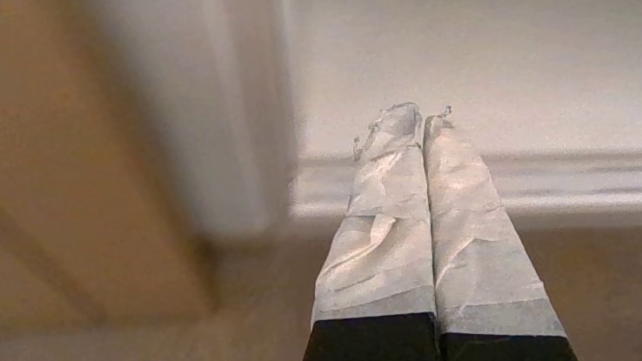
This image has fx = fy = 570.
[request] Is point 617,312 less than 62 cm from the camera? Reply YES or NO.
[reply] NO
[request] I'd like the distance from the camera to point 459,75. Use centimeters. Digits only.
[reply] 99.5
[request] How far is point 421,76 away from point 585,47, in centimeters? Digits only.
[reply] 33.8
